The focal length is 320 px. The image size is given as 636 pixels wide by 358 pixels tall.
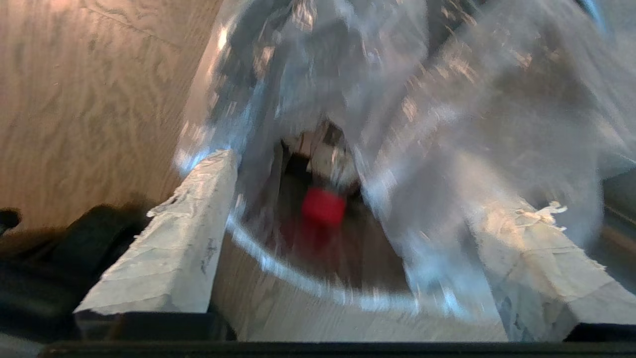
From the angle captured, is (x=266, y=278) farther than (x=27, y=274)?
Yes

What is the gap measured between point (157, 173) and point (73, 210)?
16.0 cm

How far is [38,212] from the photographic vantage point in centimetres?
51.2

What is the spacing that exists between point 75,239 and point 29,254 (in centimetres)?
4.7

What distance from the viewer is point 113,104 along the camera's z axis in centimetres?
45.3

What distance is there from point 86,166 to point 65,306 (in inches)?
9.83

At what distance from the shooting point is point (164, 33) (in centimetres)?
42.0

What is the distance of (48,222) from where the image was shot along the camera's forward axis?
1.702ft

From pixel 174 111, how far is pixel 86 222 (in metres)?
0.187

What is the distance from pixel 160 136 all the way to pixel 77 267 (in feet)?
0.654

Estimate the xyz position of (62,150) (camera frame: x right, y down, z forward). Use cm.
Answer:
(-38.7, -4.4, 47.8)

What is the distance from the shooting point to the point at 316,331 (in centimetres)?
60.5

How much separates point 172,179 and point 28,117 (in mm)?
215

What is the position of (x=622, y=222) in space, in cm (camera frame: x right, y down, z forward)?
(38.4, 5.4, 40.2)

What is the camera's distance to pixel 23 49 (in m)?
0.426

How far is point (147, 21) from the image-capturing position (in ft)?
1.359

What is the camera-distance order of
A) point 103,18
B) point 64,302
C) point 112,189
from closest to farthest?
point 64,302
point 103,18
point 112,189

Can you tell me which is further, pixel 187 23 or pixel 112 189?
pixel 112 189

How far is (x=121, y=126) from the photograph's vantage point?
465 millimetres

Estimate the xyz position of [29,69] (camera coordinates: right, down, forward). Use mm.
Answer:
(-398, -151, 435)

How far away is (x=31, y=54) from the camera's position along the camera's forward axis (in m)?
0.429

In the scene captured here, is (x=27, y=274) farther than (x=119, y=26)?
No

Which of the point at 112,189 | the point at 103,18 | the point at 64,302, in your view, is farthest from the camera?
the point at 112,189
